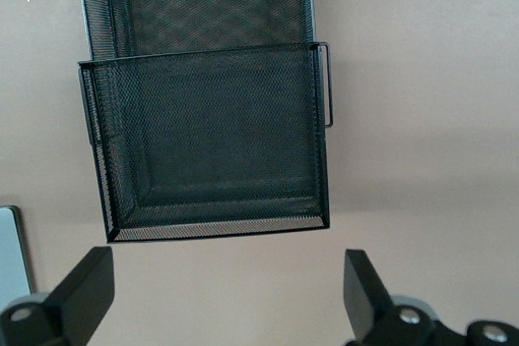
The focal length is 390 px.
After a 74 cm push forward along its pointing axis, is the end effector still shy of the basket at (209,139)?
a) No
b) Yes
a
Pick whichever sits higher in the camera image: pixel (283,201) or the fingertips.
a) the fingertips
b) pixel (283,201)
b
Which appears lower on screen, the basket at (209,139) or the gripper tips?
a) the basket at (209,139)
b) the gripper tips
b
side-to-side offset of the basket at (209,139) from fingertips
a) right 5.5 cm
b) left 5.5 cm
b
